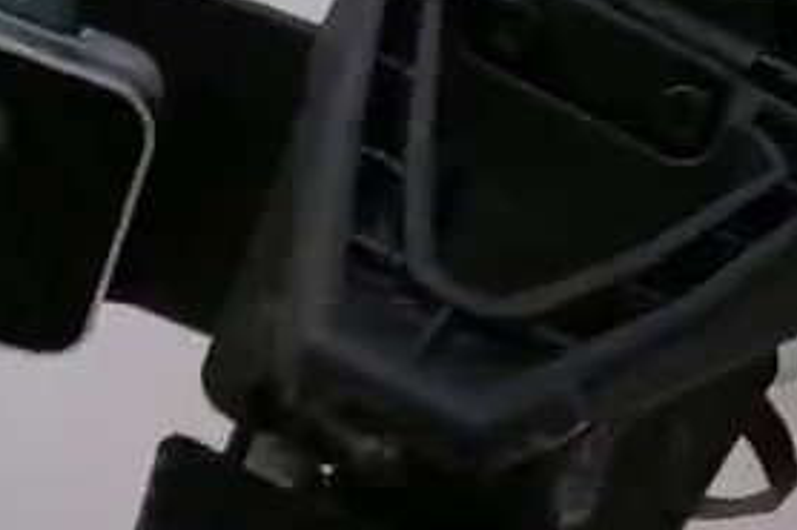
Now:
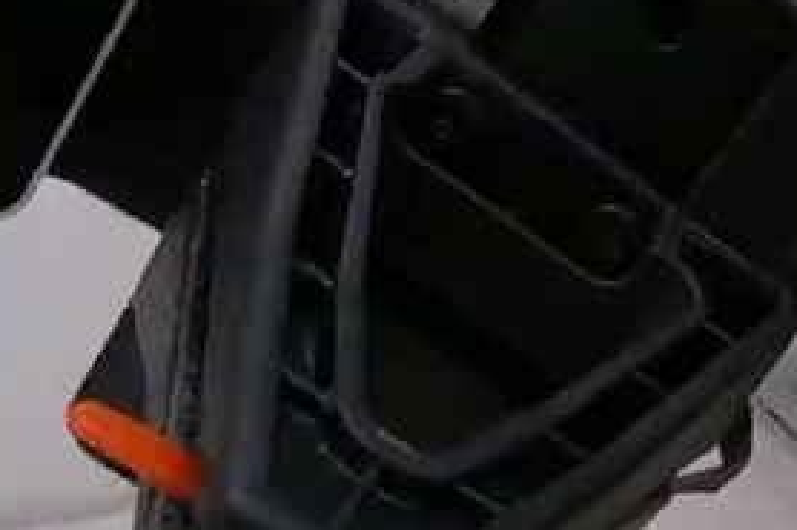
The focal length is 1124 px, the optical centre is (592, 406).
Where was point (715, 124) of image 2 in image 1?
moved
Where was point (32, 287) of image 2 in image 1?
[149, 369]
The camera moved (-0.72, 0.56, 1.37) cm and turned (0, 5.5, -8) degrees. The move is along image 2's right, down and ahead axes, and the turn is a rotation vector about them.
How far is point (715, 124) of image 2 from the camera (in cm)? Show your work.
In image 1: it moved, so can't triangulate
Depth: about 14.1 cm
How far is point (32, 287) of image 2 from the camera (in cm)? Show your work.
In image 1: (149, 369)
Lens distortion: small
Corrected for the turn = (149, 369) rotated by (0, -5.5, 8) degrees = (29, 296)
Shift in y = 296 - 287 = 9 px, too small to triangulate
Depth: about 79.7 cm
